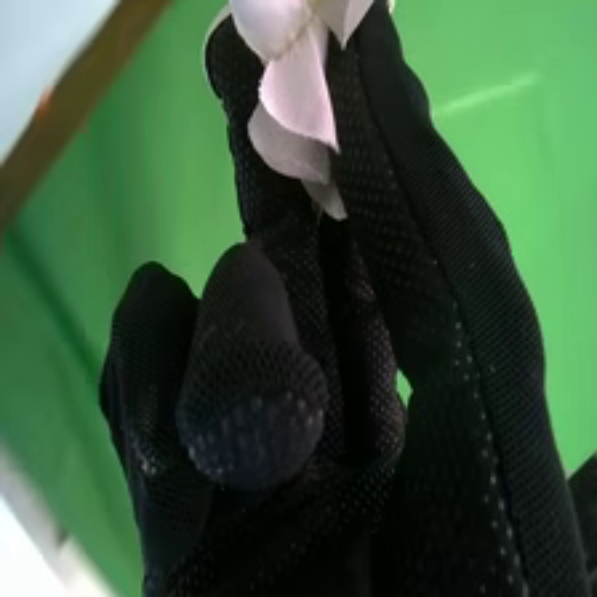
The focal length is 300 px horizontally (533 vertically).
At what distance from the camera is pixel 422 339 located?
0.065 meters

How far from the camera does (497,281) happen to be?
6.1 cm

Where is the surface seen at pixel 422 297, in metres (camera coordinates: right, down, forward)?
(0.026, 0.000, 0.064)

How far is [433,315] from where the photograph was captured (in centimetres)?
6.3

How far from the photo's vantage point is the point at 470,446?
0.058 metres

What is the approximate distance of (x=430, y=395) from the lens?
0.064 metres

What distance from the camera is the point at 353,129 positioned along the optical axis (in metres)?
0.073

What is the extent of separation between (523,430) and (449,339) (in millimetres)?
16

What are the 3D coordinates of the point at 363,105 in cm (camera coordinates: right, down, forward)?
(1.5, -2.6, 7.2)

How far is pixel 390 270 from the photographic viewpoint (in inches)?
2.71

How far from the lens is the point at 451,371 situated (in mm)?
61

